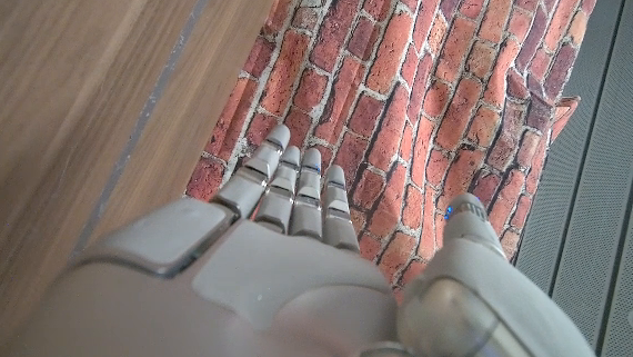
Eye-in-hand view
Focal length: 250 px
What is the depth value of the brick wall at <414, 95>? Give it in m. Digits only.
0.616
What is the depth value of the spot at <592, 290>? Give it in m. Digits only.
1.127
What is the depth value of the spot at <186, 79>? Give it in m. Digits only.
0.316
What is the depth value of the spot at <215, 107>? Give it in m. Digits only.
0.473
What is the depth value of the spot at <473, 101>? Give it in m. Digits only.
0.628
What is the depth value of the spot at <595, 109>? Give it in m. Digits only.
1.216
